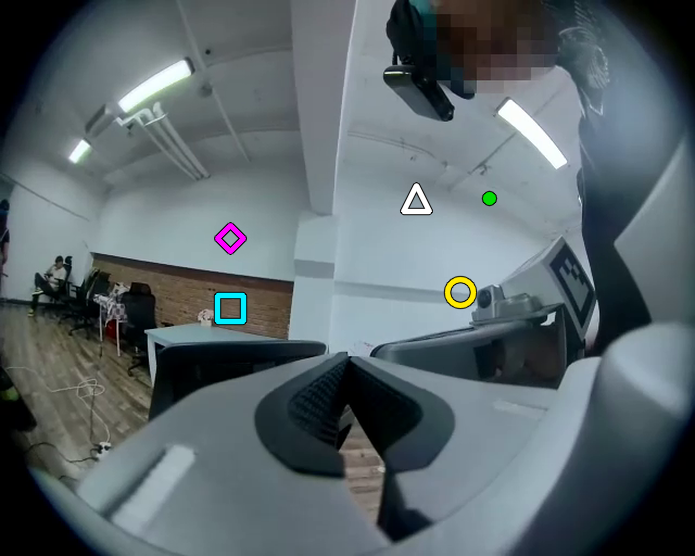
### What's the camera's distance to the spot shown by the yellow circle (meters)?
Around 2.00 meters.

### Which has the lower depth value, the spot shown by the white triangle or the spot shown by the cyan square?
The spot shown by the cyan square.

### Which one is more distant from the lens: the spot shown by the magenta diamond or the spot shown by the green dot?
I'd go with the spot shown by the green dot.

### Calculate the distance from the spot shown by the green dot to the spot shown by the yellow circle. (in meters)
roughly 1.83 meters

